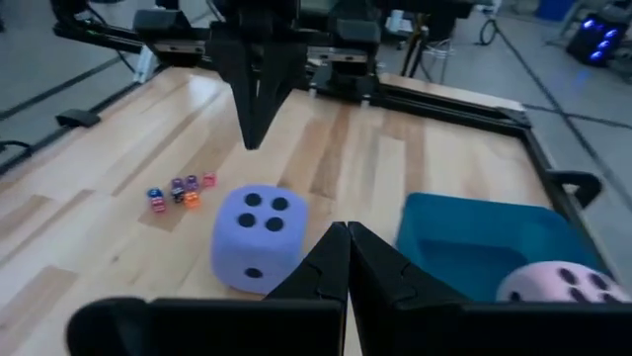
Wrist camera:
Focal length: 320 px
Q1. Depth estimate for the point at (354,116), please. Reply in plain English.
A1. In this image, the depth of the point at (354,116) is roughly 60.5 centimeters.

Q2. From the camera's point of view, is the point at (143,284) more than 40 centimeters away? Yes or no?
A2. no

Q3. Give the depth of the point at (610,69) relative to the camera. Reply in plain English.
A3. In this image, the depth of the point at (610,69) is roughly 365.9 centimeters.

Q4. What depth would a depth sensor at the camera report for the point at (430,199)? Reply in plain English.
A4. The estimated depth of the point at (430,199) from the camera is 36.4 centimeters.

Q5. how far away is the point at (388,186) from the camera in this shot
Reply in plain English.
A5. The point at (388,186) is at a depth of 46.9 centimeters.

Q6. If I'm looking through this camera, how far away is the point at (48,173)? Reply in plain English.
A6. The camera sees the point at (48,173) at a depth of 40.2 centimeters.

